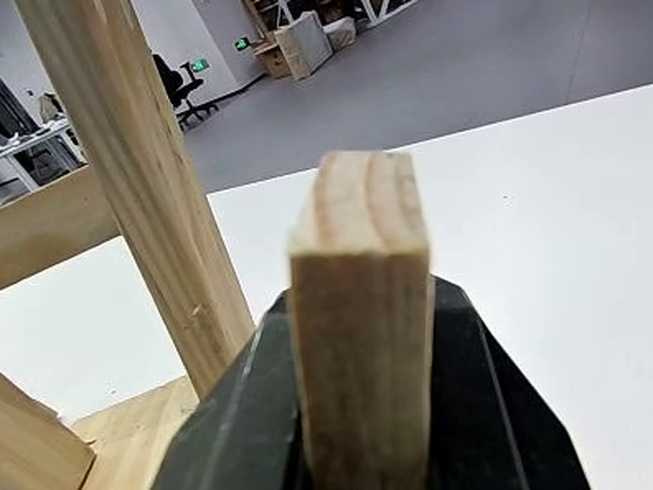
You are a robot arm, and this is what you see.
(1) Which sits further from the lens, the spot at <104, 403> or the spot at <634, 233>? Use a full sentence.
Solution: Between the spot at <634, 233> and the spot at <104, 403>, the object deeper in the scene is the spot at <104, 403>.
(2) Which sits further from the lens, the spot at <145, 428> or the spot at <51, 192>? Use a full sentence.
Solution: Between the spot at <51, 192> and the spot at <145, 428>, the object deeper in the scene is the spot at <145, 428>.
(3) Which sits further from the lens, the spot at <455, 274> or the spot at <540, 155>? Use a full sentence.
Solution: Between the spot at <540, 155> and the spot at <455, 274>, the object deeper in the scene is the spot at <540, 155>.
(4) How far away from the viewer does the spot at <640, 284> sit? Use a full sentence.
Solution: The spot at <640, 284> appears at a camera distance of 20.4 centimetres.
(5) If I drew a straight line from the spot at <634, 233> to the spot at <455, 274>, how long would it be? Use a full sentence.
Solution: The spot at <634, 233> and the spot at <455, 274> are 8.7 centimetres apart.
